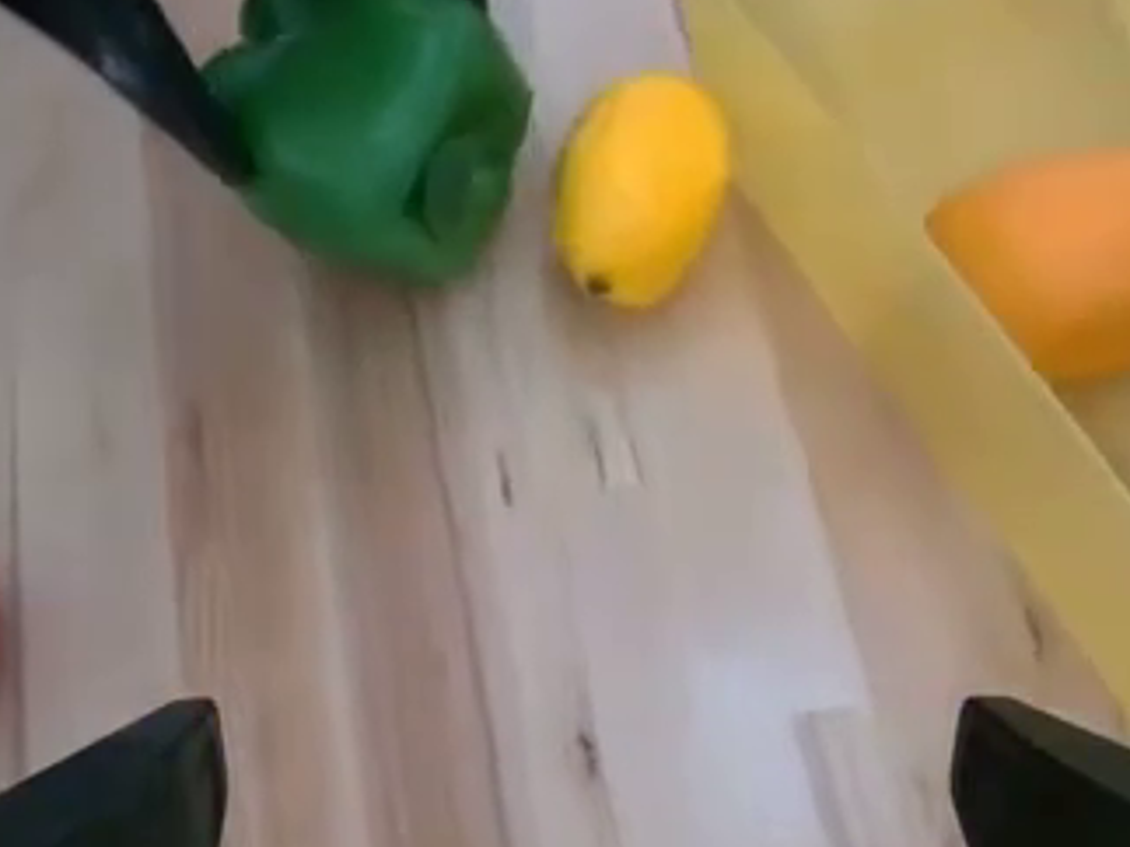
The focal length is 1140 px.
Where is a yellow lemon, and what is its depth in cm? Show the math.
Position in the image: (648, 148)
Opposite edges: (588, 288), (692, 81)
Span in the image = √((692 - 588)² + (288 - 81)²) = 232 px
Actual span ≈ 6.3 cm
Depth = focal length × actual span / span in the image = 1140 × 6.3 / 232 = 31.0 cm
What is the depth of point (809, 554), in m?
0.30
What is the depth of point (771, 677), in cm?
29.1
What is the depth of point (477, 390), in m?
0.33
